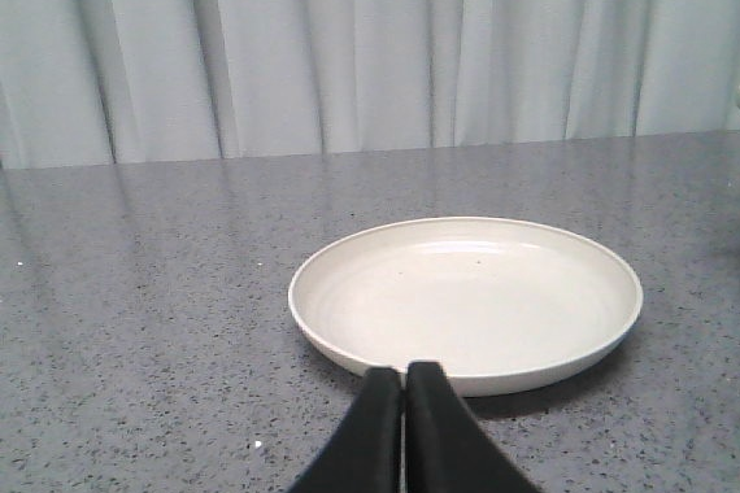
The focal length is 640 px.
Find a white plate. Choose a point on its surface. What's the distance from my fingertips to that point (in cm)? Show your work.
Where the fingertips would meet: pixel (400, 407), depth ≈ 12.0 cm
White plate: pixel (517, 304), depth ≈ 38.7 cm
Ahead = object depth - fingertip depth = 38.7 - 12.0 = 26.7 cm
Right of the fingertips ≈ 7.1 cm
Down from the fingertips ≈ 0.5 cm
Total distance = √(ahead² + right² + down²) = √(26.7² + 7.1² + 0.5²) = 27.6 cm
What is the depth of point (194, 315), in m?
0.406
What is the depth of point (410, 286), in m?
0.412
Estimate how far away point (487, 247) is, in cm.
44.9
